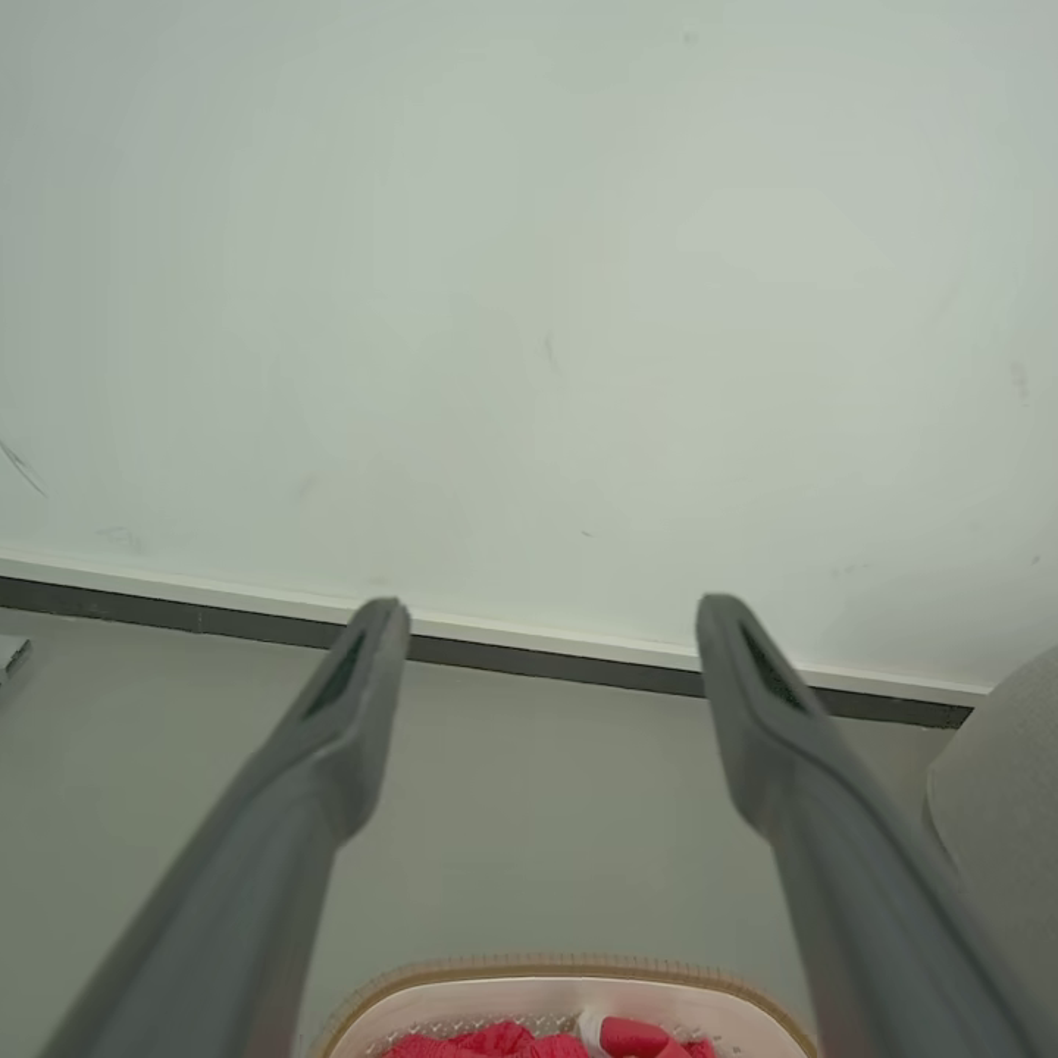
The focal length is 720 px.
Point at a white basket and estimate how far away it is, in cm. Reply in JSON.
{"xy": [453, 997], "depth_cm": 41.4}
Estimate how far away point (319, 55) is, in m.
0.512
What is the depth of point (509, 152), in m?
0.549
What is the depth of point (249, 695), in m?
0.737
